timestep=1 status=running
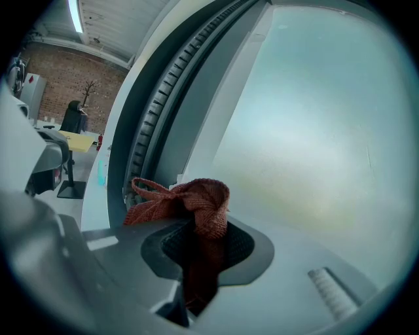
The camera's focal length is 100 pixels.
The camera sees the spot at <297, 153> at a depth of 79 mm.
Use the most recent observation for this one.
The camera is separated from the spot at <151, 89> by 113 mm.
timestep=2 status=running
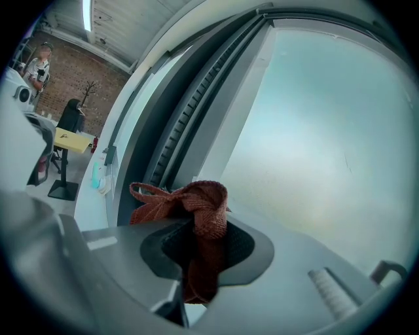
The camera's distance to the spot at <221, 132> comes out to 192 mm.
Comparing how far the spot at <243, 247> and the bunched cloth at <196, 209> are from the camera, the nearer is the spot at <243, 247>.
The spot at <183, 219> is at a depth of 82 mm.
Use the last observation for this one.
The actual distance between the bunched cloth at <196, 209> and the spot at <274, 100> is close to 218 mm.
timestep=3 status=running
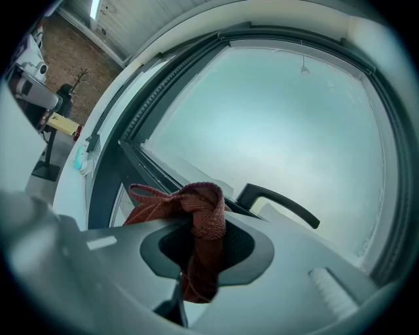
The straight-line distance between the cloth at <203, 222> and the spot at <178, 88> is 456 mm.
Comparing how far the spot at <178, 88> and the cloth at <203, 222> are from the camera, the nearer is the cloth at <203, 222>.
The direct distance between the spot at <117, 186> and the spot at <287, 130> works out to 601 mm.
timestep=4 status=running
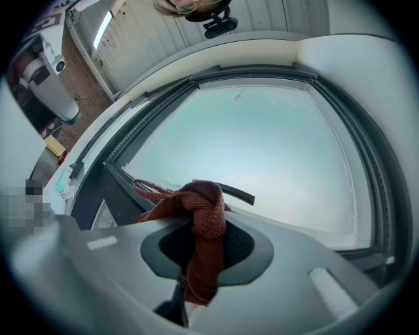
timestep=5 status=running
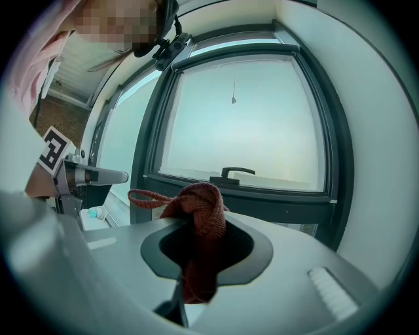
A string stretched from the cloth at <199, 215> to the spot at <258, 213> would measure 288 mm.
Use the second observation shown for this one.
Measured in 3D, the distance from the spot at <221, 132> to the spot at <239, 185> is 108 mm.
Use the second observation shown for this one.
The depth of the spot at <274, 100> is 146 mm.
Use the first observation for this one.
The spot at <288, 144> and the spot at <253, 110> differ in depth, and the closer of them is the spot at <288, 144>.
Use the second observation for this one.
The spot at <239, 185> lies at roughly 152 mm from the camera.
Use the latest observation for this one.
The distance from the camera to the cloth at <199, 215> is 81 mm.
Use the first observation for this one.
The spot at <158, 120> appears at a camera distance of 116 mm.
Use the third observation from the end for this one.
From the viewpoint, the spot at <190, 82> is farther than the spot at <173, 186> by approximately 197 mm.
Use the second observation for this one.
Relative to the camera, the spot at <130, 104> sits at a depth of 1192 mm.
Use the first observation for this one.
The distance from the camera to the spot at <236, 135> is 123 mm.
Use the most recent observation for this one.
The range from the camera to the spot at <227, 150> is 419 mm.
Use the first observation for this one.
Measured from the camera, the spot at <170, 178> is 159 mm away.
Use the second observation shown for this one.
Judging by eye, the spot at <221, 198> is 78 mm from the camera.
